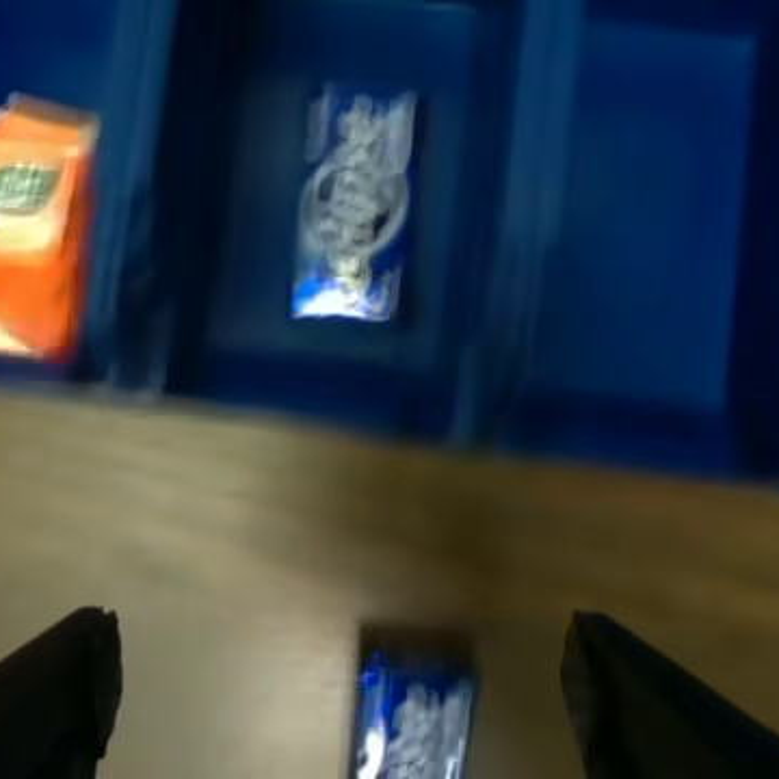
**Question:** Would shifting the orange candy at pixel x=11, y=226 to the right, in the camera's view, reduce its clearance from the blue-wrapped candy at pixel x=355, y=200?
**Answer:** yes

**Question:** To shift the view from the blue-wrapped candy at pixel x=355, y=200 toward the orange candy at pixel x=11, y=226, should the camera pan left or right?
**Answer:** left

